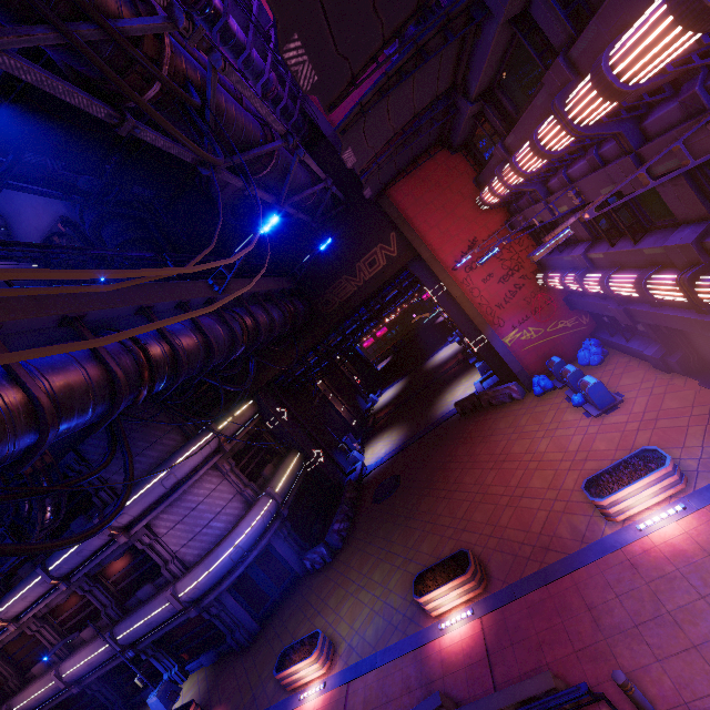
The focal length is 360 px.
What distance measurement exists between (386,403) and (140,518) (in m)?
24.2

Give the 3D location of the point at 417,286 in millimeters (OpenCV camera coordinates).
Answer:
(4411, -4802, 24984)

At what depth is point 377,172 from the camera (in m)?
13.6

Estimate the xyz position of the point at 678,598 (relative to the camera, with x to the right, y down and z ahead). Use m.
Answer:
(6.73, 5.07, 7.39)

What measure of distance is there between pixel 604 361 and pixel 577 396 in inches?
115

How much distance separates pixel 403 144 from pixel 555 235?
31.3 feet

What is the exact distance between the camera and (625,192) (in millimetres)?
8109

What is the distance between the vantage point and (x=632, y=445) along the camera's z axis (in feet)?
37.1

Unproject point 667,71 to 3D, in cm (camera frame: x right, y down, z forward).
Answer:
(462, -419, 525)

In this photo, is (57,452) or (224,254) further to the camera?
(224,254)

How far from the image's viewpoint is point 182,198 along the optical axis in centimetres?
2180

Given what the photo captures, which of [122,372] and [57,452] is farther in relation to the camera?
[57,452]

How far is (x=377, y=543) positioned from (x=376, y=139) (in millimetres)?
16579

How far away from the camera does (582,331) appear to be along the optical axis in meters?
17.5

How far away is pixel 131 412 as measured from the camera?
17203mm

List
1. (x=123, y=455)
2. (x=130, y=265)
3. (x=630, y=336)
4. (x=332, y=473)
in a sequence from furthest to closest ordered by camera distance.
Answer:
(x=332, y=473), (x=130, y=265), (x=630, y=336), (x=123, y=455)

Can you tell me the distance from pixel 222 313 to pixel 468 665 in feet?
40.0

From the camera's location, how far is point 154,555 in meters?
16.9

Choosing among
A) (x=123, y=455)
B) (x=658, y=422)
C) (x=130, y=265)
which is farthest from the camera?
(x=130, y=265)

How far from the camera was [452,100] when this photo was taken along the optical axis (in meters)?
11.6

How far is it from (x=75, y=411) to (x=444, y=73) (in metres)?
12.7

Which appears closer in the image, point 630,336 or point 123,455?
point 123,455

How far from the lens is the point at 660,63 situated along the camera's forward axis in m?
5.15
